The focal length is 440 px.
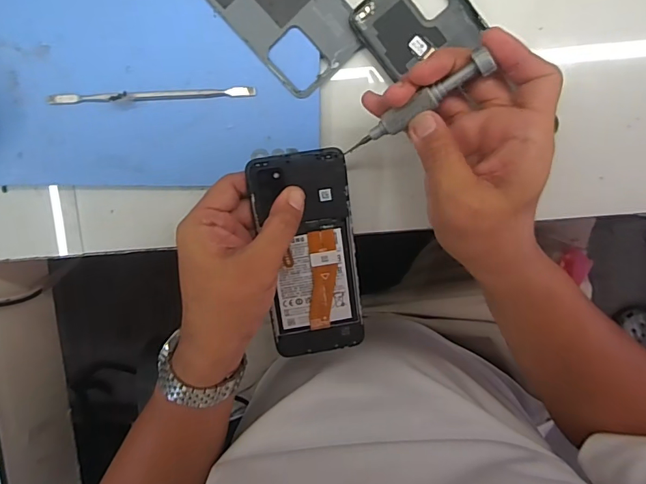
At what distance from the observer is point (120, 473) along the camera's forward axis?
0.361 meters

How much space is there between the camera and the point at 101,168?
34.0 cm

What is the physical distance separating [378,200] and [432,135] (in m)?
0.082

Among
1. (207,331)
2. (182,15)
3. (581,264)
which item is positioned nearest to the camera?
(207,331)

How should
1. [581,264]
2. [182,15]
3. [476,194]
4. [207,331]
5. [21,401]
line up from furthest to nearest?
[581,264] → [21,401] → [182,15] → [207,331] → [476,194]

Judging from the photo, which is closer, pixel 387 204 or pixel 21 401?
pixel 387 204

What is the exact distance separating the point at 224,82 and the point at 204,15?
0.052 meters

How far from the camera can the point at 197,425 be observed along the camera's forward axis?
35.8cm

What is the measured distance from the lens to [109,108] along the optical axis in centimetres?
32.8

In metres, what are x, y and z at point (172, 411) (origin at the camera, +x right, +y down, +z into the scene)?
(-0.120, 0.135, 0.348)

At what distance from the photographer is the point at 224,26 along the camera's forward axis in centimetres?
32.7

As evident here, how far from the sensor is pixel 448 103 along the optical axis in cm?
29.4

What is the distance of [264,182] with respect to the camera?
1.037 ft

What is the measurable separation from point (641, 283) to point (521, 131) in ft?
3.607

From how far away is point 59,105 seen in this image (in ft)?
1.081

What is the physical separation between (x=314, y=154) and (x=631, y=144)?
241mm

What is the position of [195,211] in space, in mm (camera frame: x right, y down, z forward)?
(-88, -21, 301)

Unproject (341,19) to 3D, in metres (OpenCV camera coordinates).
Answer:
(0.013, -0.164, 0.326)

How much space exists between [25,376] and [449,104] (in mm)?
458

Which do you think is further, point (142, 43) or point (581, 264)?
point (581, 264)

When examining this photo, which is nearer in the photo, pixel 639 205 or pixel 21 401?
pixel 639 205

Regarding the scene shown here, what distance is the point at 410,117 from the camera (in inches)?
11.19

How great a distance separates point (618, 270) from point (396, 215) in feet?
3.370
